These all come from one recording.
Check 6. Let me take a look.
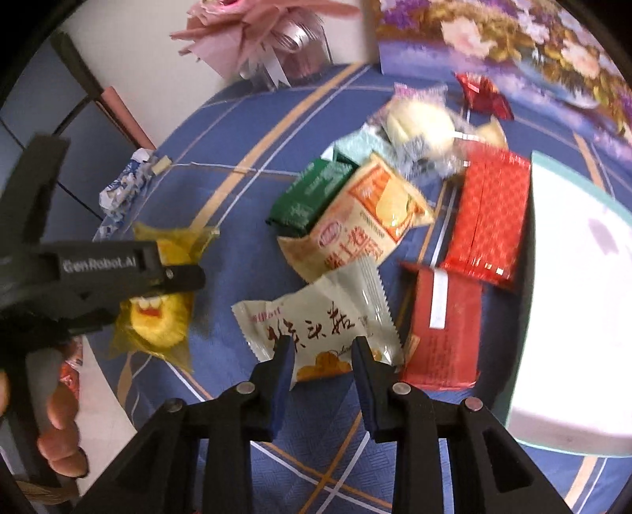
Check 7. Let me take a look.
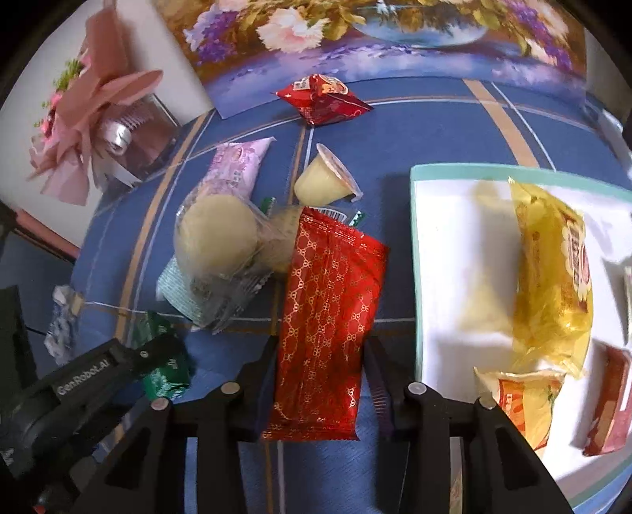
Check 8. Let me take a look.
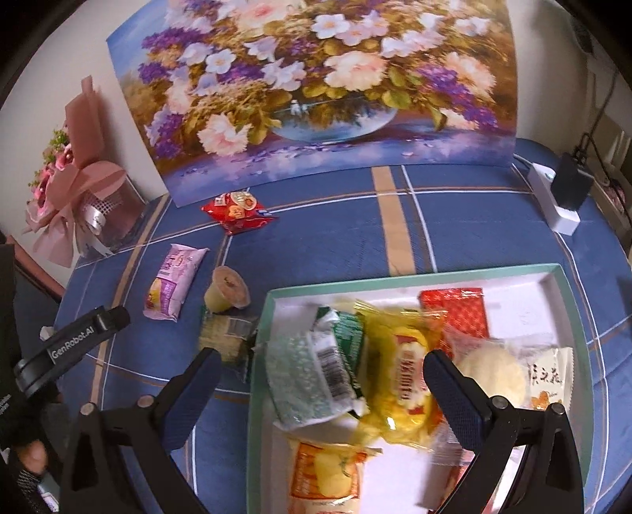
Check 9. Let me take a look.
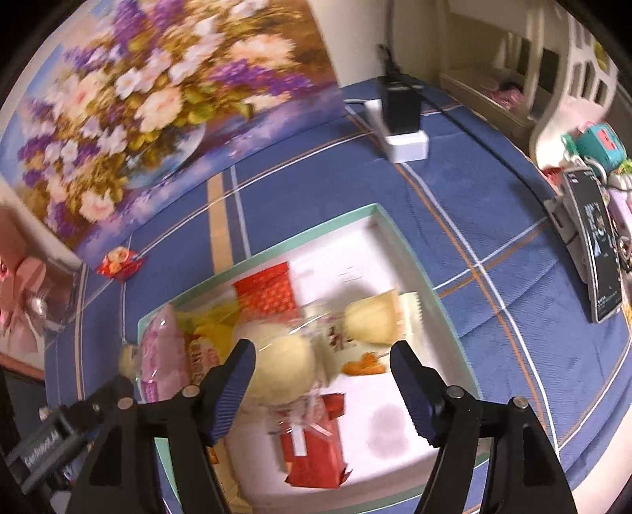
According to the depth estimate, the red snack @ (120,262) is 10.6 inches from the camera.
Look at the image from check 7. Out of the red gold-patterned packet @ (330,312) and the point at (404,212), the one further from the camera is the point at (404,212).
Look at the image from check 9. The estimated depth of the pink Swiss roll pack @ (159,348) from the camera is 5.6 inches.
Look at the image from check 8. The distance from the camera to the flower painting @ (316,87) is 9.5 inches.
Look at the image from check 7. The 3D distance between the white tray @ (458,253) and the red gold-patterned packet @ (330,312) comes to 3.6 inches.
